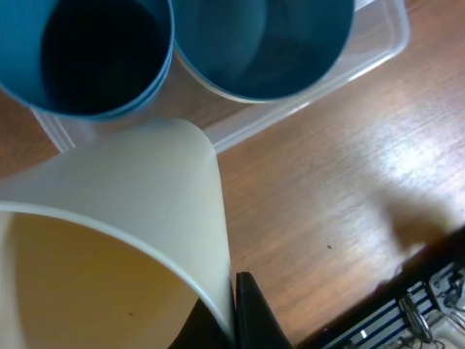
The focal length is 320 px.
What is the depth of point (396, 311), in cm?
43.6
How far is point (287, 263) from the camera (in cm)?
41.2
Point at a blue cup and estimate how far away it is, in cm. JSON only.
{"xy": [260, 47], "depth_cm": 33.4}
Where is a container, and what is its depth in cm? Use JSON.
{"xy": [230, 120], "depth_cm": 36.8}
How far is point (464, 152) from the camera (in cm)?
43.9
